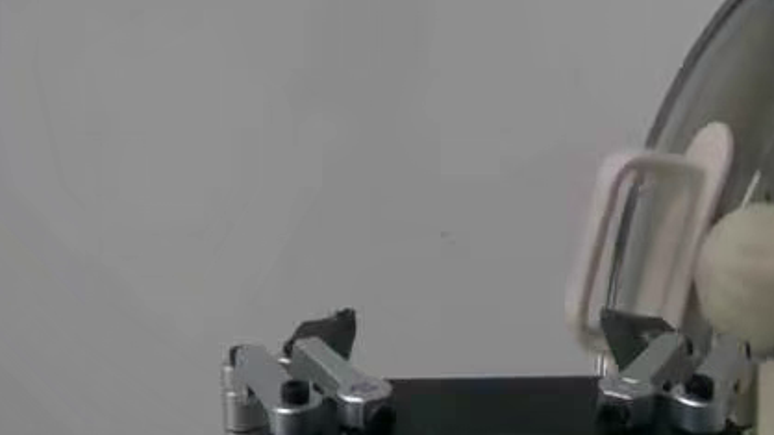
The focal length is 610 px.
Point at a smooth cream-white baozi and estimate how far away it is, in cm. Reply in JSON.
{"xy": [760, 263], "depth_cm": 30.5}
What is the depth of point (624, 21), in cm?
53.8
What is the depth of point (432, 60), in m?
0.541
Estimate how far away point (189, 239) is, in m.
0.559
